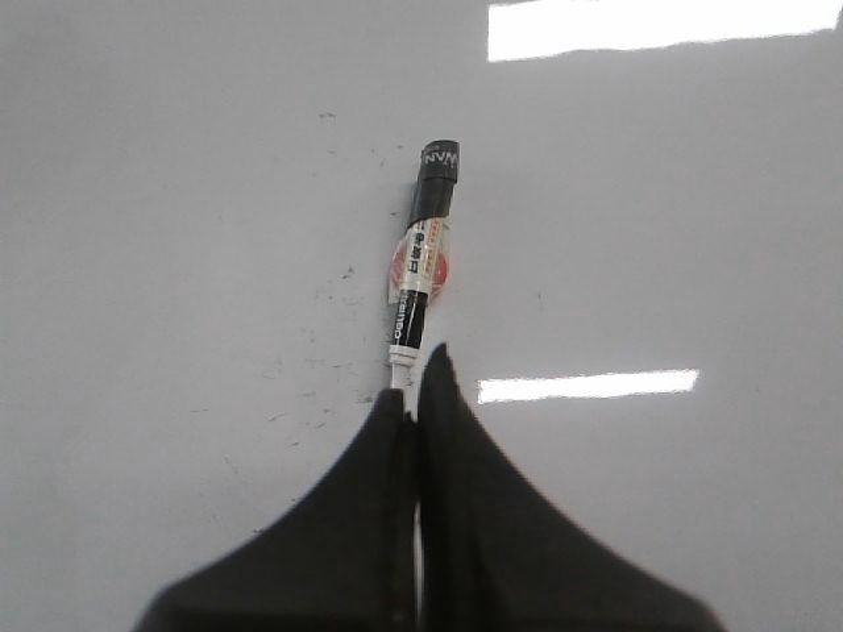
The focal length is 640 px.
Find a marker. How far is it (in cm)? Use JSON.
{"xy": [419, 262], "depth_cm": 32.0}
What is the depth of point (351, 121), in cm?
36.5
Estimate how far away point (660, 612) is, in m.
0.056
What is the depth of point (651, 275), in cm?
34.4
